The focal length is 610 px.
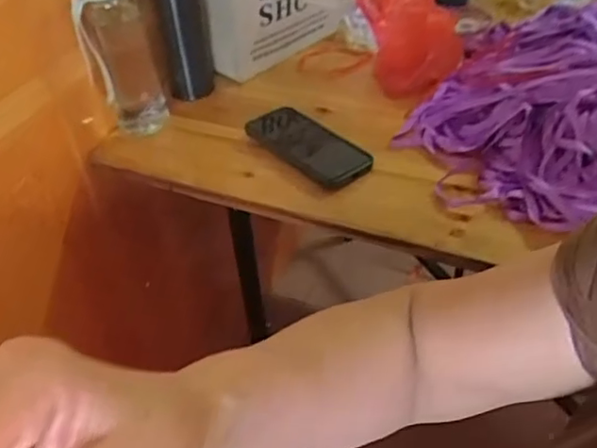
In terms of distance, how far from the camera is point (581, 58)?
705mm

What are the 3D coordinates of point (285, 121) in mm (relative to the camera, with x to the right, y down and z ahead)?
(-22, -172, 1023)

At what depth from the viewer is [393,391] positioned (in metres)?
0.364

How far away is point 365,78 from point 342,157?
0.414ft

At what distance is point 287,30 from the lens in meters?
0.893

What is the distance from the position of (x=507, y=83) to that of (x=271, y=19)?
333mm

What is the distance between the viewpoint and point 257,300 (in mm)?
1075

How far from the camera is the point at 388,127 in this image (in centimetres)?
83.2

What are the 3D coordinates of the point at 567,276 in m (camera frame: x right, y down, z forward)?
(0.133, 0.026, 0.305)

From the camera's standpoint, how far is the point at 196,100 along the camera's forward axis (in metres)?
0.846

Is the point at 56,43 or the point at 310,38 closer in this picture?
the point at 56,43

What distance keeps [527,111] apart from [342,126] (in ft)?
0.786

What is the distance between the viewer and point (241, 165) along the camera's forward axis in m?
0.738

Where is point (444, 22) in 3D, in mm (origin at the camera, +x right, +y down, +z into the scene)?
(193, -266, 807)

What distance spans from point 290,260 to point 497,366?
4.156 ft

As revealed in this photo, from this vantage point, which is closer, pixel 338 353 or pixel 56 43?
pixel 338 353

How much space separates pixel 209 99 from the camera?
0.863m

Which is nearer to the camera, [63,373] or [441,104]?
[63,373]

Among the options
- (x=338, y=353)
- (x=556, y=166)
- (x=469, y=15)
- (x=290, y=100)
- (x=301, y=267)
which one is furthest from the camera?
(x=301, y=267)

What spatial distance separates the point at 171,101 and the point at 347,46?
29.2 centimetres

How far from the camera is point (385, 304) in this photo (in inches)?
15.59

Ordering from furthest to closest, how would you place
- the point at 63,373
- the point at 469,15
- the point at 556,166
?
the point at 469,15 → the point at 556,166 → the point at 63,373

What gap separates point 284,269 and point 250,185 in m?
0.906
